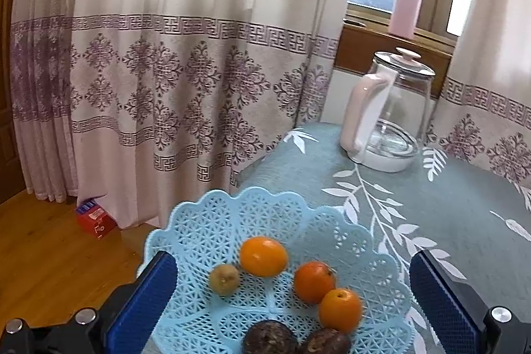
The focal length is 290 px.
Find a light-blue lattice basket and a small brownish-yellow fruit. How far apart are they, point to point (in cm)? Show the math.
Light-blue lattice basket: pixel (199, 332), depth ≈ 19.1 cm
Small brownish-yellow fruit: pixel (223, 278), depth ≈ 22.8 cm
Difference in the image plane ≈ 3.6 cm
Depth difference = 22.8 − 19.1 = 3.7 cm
Total distance = √(difference in the image plane² + depth difference²) = √(3.6² + 3.7²) = 5.2 cm
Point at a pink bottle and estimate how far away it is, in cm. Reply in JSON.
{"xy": [403, 17], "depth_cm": 59.6}
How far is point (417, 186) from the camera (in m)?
0.469
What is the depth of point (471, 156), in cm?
63.8
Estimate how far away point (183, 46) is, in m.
0.677
